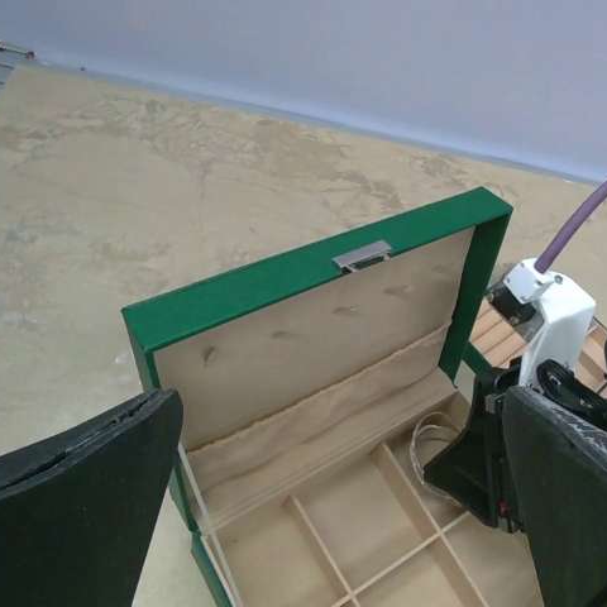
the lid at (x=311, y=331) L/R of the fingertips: Left
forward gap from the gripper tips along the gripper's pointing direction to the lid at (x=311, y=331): 12 cm
